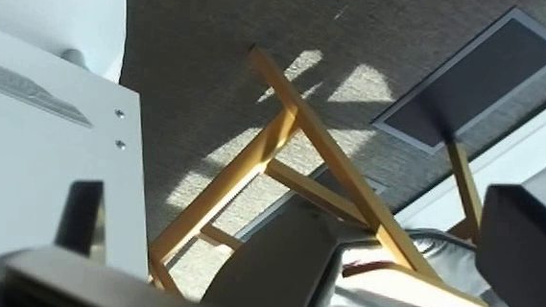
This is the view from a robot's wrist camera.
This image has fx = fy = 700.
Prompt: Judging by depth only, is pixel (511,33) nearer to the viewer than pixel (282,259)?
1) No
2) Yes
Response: 1

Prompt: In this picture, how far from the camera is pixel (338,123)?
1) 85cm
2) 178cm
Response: 2

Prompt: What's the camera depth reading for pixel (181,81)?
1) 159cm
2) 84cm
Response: 1

